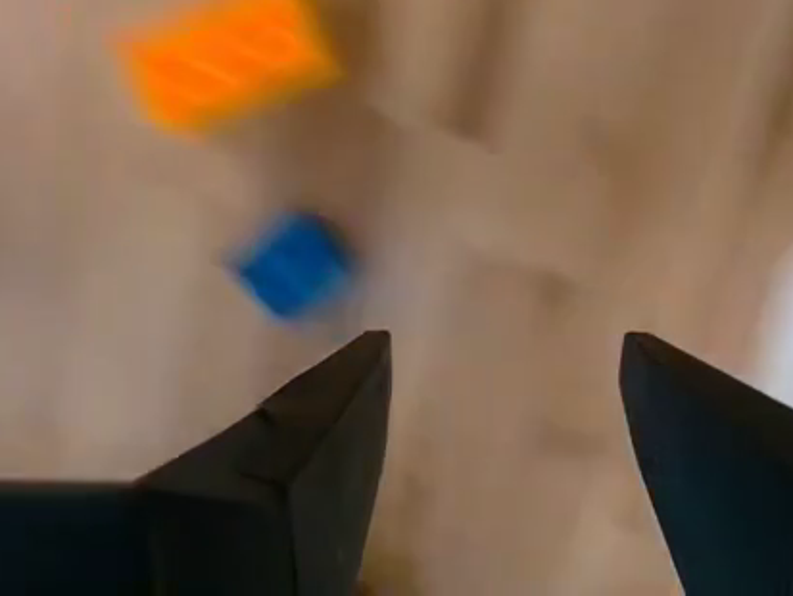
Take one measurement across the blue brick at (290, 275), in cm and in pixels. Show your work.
Real span ≈ 3.9 cm
Edge pixels: (261, 305), (335, 230)
Span in the image = sqrt((335 - 261)^2 + (305 - 230)^2) = 105 px
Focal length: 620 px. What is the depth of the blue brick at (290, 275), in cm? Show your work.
Depth = focal length * real span / span in the image = 620 * 3.9 / 105 = 23.0 cm
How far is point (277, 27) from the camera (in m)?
0.202
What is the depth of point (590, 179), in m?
0.223
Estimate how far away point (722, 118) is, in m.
0.214
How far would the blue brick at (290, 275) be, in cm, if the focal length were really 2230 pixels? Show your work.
Depth = focal length * real span / span in the image = 2230 * 3.9 / 105 = 82.8 cm
